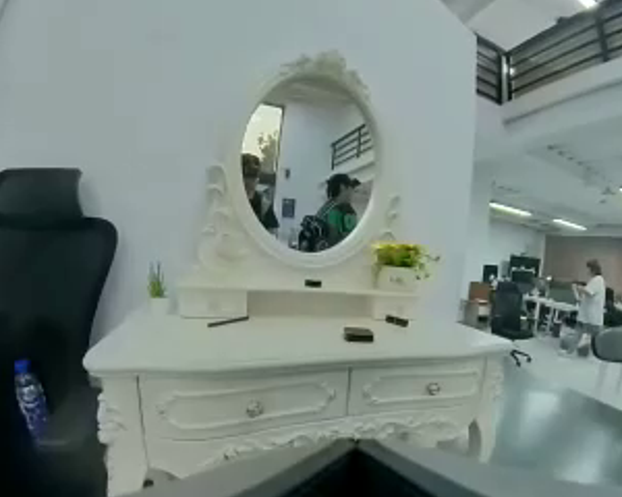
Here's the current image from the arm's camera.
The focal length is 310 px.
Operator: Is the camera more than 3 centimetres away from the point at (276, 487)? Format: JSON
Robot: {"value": true}
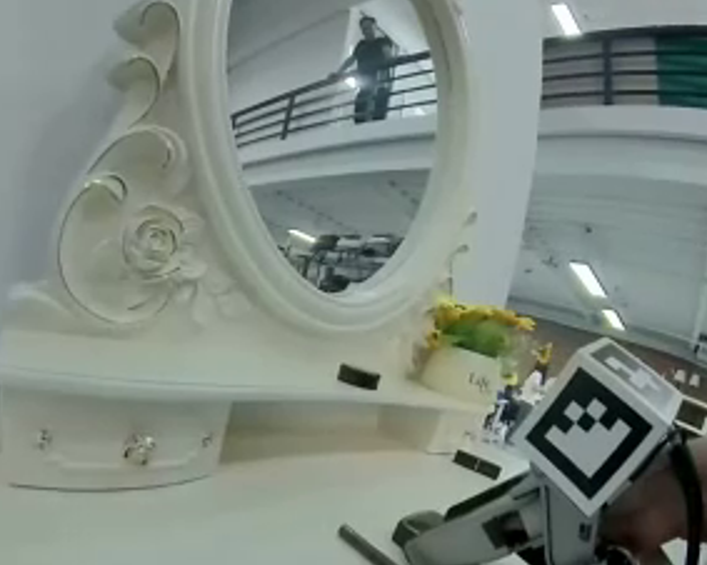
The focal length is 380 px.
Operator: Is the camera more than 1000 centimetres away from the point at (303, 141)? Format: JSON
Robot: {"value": false}
